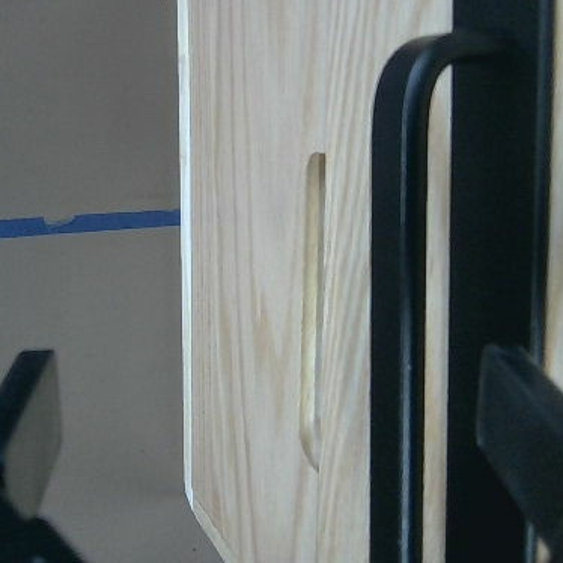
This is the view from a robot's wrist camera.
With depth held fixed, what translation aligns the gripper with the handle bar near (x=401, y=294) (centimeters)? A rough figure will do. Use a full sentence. The lateral and vertical move bringing the gripper in line with the handle bar near (x=401, y=294) is 3 cm to the right and 2 cm up.
